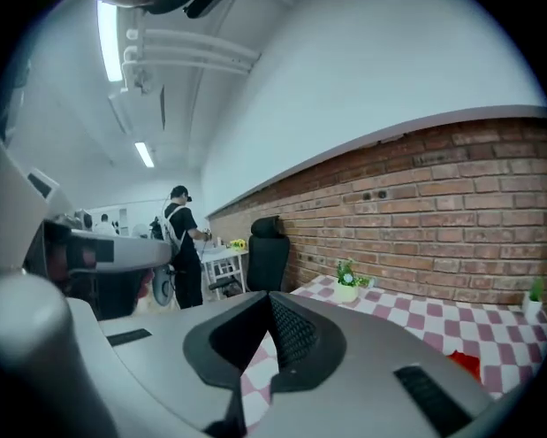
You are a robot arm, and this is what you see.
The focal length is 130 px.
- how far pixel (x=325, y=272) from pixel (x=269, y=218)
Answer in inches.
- 23.4 inches
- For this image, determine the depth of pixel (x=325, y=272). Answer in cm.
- 77.3 centimetres
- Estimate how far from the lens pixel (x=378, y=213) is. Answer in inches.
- 20.5 inches
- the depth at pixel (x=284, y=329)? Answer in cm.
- 7.3 centimetres
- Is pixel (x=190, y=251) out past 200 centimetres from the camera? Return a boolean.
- false
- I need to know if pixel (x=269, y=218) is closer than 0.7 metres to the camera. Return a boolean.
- false
